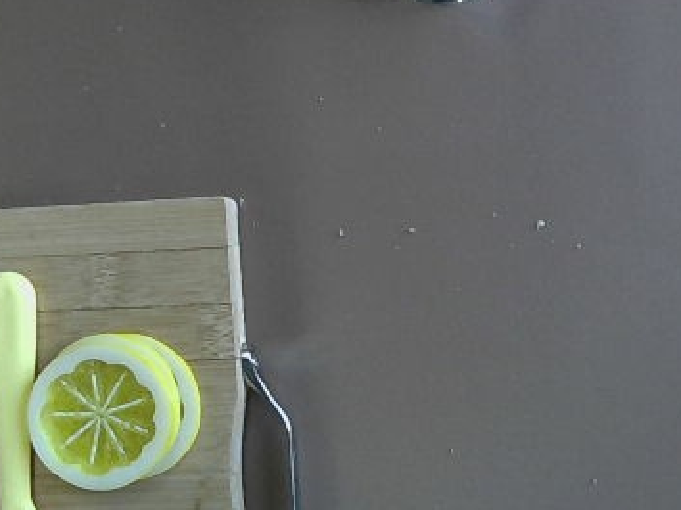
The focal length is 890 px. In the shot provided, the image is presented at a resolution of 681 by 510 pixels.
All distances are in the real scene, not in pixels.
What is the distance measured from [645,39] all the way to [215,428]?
23.2 cm

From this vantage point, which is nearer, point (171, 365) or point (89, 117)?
point (171, 365)

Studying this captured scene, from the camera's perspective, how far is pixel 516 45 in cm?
36.0

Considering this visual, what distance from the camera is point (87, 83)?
1.233 ft

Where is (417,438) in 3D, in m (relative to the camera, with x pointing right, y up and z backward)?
(0.032, -0.076, -0.365)

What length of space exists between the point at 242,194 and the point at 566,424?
0.16 meters

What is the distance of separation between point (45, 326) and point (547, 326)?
20.4 cm

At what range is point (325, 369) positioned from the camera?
1.206ft

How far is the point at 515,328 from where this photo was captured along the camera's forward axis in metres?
0.36

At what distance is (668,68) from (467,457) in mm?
176

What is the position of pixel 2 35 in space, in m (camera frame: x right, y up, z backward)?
(-0.143, 0.093, -0.379)

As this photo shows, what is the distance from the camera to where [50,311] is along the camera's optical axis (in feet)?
1.18

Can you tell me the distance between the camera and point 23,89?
1.240 feet

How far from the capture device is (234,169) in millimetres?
370

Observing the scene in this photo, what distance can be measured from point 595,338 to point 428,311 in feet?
0.22

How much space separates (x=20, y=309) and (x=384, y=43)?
0.18 meters

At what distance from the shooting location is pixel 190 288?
0.35 m

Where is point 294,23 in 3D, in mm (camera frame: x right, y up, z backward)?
(-19, 95, -368)

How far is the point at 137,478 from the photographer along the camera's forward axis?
345 mm
